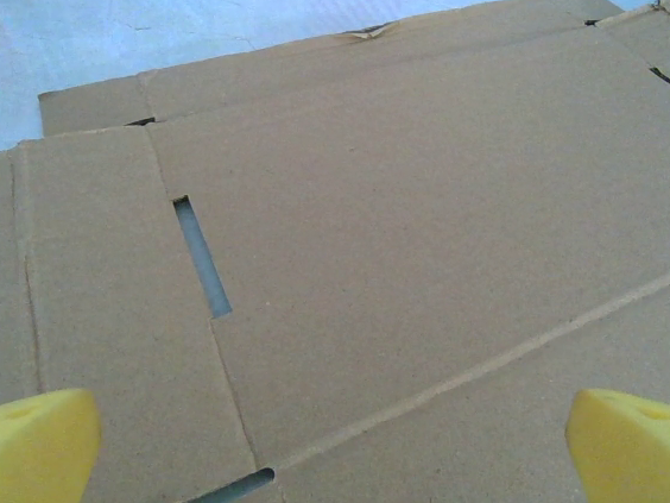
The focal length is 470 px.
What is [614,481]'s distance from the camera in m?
0.08

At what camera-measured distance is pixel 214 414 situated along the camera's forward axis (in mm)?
145

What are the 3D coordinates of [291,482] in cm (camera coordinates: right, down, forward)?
(-1.2, 6.6, 13.5)

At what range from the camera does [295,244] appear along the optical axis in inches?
7.31

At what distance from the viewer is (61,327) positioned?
159 millimetres

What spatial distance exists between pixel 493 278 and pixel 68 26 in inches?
11.03

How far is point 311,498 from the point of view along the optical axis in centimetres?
13.2

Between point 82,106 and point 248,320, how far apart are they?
15.1cm

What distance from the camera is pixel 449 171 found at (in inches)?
8.49

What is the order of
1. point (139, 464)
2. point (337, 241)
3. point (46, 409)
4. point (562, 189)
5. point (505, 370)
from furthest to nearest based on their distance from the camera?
point (562, 189), point (337, 241), point (505, 370), point (139, 464), point (46, 409)

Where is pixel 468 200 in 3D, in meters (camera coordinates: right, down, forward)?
(0.059, -0.023, 0.205)

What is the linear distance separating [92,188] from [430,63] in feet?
0.64

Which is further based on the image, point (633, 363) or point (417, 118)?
point (417, 118)

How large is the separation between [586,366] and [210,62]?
235 mm

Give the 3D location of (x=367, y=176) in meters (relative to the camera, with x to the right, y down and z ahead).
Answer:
(0.015, -0.034, 0.211)

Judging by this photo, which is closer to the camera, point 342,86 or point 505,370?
point 505,370

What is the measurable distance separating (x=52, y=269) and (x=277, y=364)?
9.3 centimetres

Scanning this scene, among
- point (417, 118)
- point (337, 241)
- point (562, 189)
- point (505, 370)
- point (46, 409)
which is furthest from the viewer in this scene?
point (417, 118)

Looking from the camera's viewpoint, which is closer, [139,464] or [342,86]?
[139,464]

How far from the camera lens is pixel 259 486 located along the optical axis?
0.438ft

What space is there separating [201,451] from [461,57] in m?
0.25

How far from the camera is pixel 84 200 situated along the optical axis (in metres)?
0.19

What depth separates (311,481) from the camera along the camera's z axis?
13.5 cm
